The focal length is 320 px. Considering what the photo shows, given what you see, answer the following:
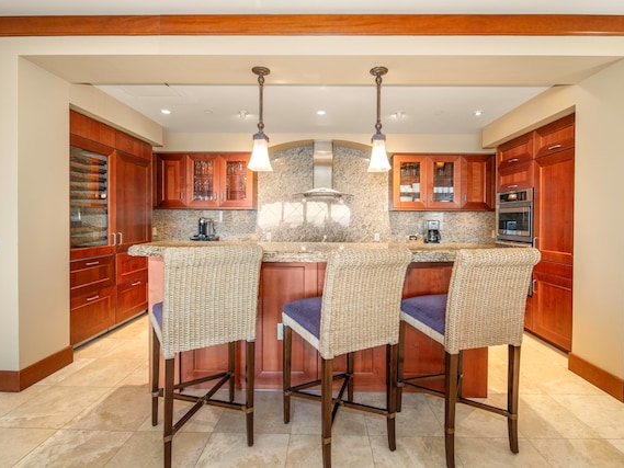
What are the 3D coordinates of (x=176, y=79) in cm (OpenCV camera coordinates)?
(-104, -119, 254)

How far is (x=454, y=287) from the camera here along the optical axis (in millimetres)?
1503

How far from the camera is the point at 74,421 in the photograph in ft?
6.48

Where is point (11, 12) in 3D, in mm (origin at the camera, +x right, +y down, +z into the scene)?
(-1993, -1473, 2243)

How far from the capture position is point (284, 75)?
2429 millimetres

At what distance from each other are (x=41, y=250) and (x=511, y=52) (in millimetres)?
3618

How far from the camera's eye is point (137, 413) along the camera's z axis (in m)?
2.04

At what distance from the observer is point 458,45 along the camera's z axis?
2.07 metres

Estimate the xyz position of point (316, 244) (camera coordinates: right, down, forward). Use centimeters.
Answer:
(4, 8, 243)

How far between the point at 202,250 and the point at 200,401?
817mm

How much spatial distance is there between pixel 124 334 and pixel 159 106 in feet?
8.13

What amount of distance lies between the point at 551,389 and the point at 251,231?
3845 mm

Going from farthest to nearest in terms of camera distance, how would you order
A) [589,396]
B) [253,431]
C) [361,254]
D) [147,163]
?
1. [147,163]
2. [589,396]
3. [253,431]
4. [361,254]

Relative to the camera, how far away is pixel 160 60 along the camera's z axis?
7.42ft

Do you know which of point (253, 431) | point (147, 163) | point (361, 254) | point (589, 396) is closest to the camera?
point (361, 254)

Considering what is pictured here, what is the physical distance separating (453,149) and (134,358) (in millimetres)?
4400

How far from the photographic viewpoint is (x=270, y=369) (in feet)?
7.32

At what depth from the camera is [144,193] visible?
4124 millimetres

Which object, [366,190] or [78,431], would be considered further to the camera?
[366,190]

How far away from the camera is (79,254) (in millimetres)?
3086

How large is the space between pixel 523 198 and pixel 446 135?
144cm

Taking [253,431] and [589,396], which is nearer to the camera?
[253,431]

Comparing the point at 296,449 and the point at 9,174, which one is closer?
the point at 296,449
